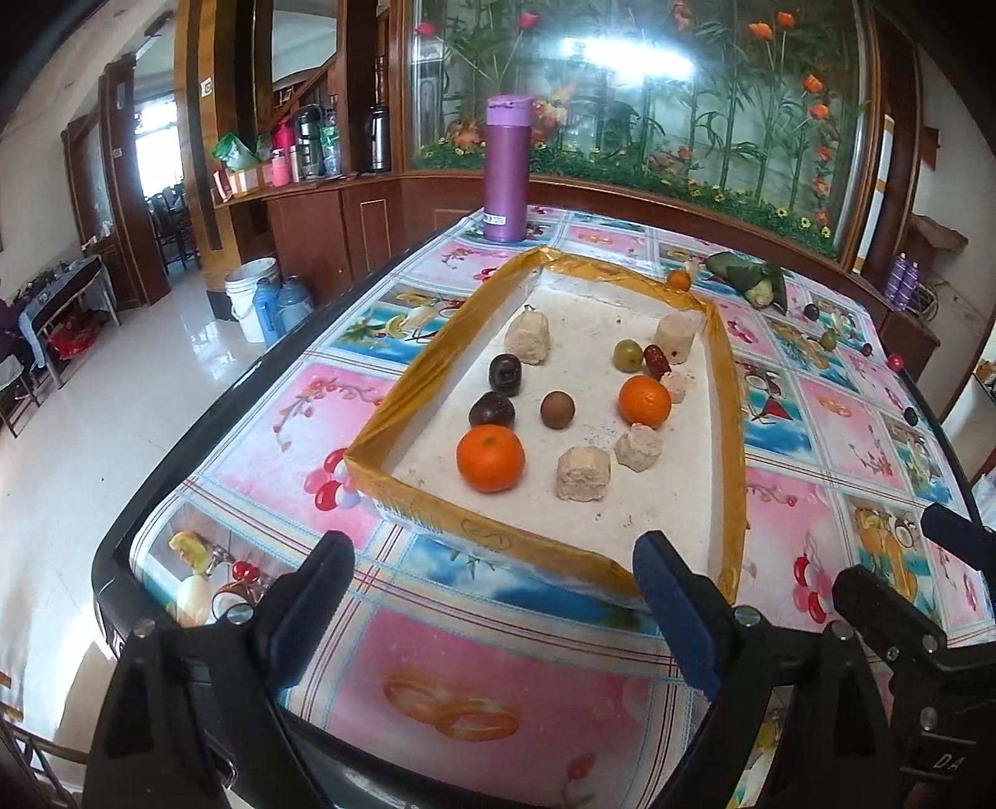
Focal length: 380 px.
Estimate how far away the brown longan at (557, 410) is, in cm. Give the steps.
Actual span ≈ 2.3 cm
Opposite edges: (551, 429), (563, 392)
Span in pixels = sqrt((563 - 551)^2 + (429 - 392)^2) = 39 px
Distance = focal length * actual span / span in pixels = 380 * 2.3 / 39 = 22.4 cm
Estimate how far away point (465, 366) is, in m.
0.268
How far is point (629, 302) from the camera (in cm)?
34.4
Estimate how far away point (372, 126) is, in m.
1.148
